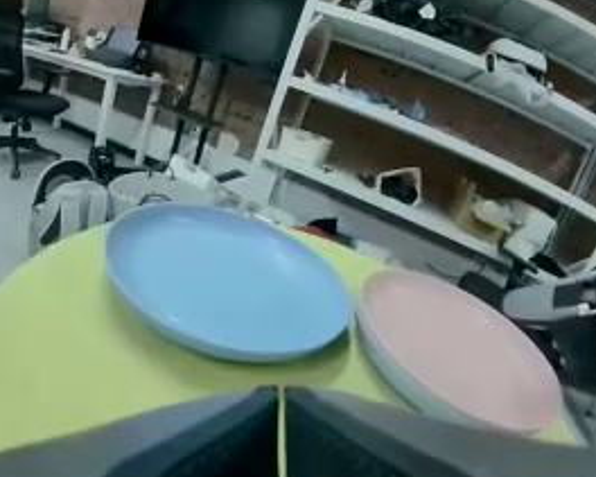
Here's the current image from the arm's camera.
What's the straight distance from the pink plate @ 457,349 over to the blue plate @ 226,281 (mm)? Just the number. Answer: 283
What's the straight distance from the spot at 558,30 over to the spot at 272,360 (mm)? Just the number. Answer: 2178
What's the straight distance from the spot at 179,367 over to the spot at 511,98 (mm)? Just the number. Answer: 2255
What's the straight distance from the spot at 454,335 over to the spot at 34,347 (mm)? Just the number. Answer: 434
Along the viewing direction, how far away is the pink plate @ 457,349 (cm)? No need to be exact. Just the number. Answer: 38
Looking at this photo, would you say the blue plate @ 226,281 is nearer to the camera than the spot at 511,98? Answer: Yes.
